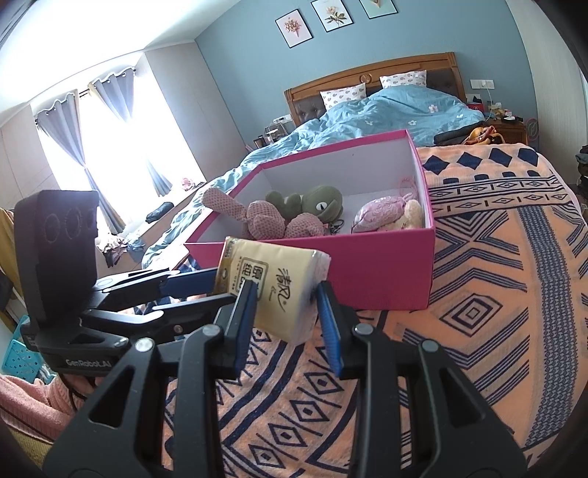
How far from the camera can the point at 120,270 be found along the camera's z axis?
1.72m

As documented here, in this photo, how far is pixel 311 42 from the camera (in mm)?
1661

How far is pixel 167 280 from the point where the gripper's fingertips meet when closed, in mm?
97

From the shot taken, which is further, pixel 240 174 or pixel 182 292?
pixel 240 174

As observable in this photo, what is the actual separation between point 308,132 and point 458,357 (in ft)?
5.74

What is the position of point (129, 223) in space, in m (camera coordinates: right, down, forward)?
(-1.730, -0.083, 2.093)

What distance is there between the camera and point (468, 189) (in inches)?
10.89

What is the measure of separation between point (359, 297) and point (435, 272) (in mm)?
98

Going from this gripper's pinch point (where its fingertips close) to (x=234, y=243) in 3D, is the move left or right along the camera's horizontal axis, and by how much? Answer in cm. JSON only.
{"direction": "left", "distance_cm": 3.5}

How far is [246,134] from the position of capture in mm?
2866

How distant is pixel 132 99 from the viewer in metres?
1.87

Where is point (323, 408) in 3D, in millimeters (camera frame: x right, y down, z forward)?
(35, 160, 154)

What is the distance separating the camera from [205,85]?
2395mm

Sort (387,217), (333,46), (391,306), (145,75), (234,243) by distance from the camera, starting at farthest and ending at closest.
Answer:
(145,75)
(333,46)
(387,217)
(391,306)
(234,243)

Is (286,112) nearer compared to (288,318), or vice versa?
(288,318)

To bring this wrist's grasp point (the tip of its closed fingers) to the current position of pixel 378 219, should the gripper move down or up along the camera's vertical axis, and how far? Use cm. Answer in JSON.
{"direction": "up", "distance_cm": 5.0}

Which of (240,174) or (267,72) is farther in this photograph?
(267,72)

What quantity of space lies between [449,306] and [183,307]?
23.2 centimetres

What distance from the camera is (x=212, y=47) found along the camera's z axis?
7.010 feet

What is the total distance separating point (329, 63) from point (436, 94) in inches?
43.73

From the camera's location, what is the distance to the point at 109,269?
1631 millimetres

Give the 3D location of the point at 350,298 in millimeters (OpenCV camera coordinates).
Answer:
(67, 70, 218)

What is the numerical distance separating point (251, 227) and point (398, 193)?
0.25 meters

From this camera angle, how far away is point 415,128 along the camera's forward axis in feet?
3.29

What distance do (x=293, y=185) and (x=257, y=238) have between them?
17.0cm

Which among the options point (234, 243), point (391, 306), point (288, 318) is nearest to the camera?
point (288, 318)

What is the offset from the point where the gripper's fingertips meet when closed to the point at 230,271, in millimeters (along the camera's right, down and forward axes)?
(-37, -10, 16)
